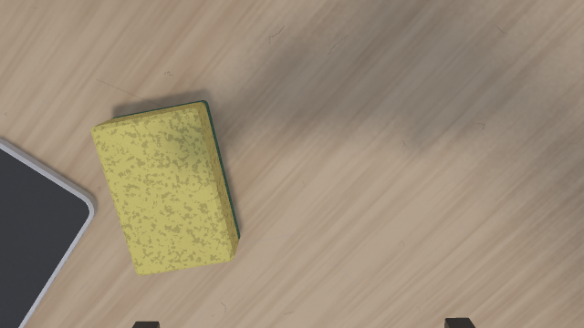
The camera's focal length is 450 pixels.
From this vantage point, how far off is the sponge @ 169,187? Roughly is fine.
roughly 24 cm
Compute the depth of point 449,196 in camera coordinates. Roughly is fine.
roughly 27 cm
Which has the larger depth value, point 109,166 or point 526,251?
point 526,251
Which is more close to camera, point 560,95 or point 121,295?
point 560,95
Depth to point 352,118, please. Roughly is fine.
roughly 25 cm
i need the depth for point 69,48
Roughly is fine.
roughly 25 cm
